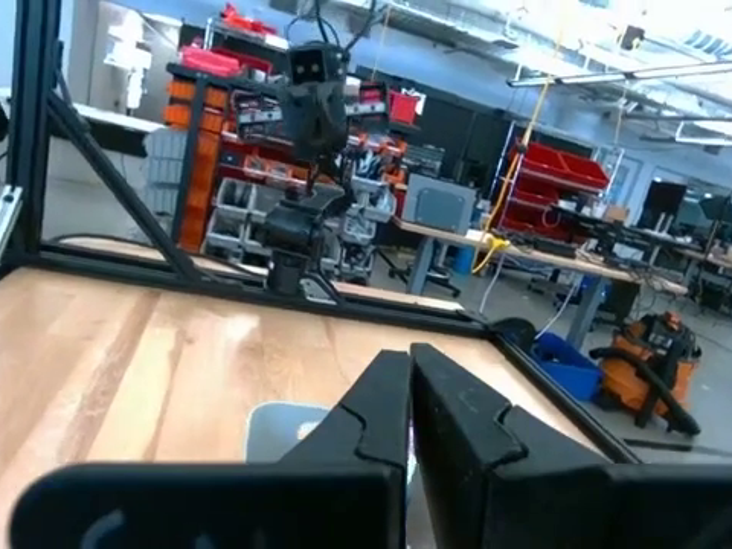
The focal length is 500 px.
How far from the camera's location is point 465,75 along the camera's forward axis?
492.9 centimetres

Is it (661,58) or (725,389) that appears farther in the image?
(661,58)

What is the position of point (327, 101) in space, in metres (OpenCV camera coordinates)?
(-0.043, -0.191, 0.545)

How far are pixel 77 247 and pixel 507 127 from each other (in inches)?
182.65

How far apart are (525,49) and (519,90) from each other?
0.38m

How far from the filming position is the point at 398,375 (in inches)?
3.42

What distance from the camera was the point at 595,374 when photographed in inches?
103.74

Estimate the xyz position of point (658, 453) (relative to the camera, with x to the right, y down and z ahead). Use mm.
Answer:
(1388, 853, 2340)

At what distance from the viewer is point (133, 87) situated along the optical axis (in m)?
4.36

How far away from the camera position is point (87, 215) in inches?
125.60

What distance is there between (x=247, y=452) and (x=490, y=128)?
4.81 m

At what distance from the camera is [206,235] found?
2290mm

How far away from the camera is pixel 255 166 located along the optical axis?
7.403 ft

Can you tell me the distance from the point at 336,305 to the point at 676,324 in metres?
2.51

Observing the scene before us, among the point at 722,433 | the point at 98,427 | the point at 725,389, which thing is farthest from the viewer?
the point at 725,389

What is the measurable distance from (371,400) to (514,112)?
542.0 cm

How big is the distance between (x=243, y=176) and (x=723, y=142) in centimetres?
490.4

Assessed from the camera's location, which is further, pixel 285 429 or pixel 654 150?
pixel 654 150

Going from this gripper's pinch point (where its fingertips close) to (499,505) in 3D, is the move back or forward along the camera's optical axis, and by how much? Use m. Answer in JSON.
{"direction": "back", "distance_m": 0.052}

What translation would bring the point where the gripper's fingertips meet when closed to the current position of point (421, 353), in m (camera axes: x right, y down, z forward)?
(0.002, -0.003, -0.009)

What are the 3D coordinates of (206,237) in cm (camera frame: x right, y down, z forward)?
(-74.4, -17.3, 229.5)

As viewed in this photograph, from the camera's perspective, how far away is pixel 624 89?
500.8 centimetres

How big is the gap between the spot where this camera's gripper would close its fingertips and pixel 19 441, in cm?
38.5

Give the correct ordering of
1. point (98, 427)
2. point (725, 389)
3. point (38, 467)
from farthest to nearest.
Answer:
point (725, 389)
point (98, 427)
point (38, 467)

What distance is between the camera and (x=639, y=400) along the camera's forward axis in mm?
2615

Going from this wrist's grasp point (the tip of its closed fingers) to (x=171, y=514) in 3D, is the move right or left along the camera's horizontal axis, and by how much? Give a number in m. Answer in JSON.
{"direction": "left", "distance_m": 0.024}
